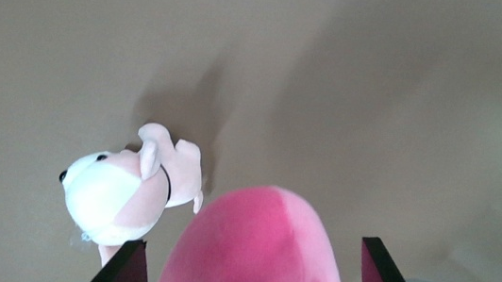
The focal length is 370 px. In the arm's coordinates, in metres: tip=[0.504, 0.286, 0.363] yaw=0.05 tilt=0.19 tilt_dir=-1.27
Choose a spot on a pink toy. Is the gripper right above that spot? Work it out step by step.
Pink toy: at (246, 269)
Spot straight below the gripper: (254, 75)
Offset right in the image ≈ -0.007 m
Offset up in the image ≈ -0.069 m
Image right, in the arm's axes = (cos(yaw), sin(yaw)) = (cos(0.05), sin(0.05)) = (0.999, 0.050)
Image up, in the arm's axes = (-sin(yaw), cos(yaw)) = (-0.050, 0.999)
Move = offset right × image right + offset up × image up = -0.007 × (0.999, 0.050) + (-0.069) × (-0.050, 0.999) = (-0.004, -0.069) m
Target = tip + move = (0.504, 0.286) + (-0.004, -0.069) = (0.500, 0.217) m
Distance to move = √((-0.004)² + (-0.069)²) = 0.069 m
Lined up (within 0.02 m)? 0.069 ≥ 0.02, so no
